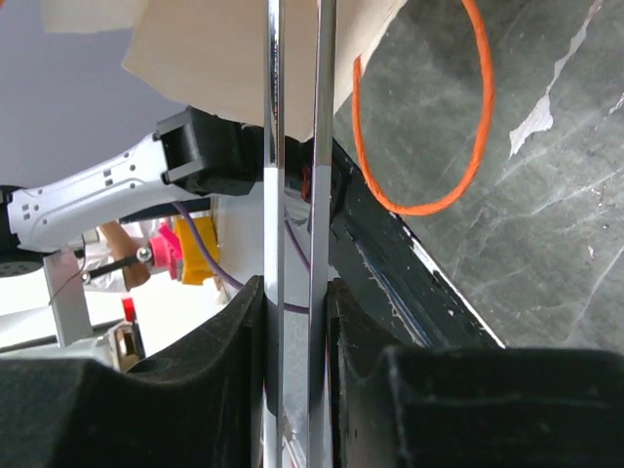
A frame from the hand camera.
> Could you estimate how far point [137, 179] is from the camera? Measure in cm. Answer in JSON.
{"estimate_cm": 42.0}
> Distance of point [237, 348] relative to point [482, 291]? Measure in cm. Answer in JSON.
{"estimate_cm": 24.1}
> Based on this photo, what's the distance between point [208, 211] and point [274, 289]? Measure in cm. Answer in JSON.
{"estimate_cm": 91.4}
> How much distance lies between point [575, 220] and point [617, 448], point to point? Measure in cm. Answer in JSON.
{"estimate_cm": 22.9}
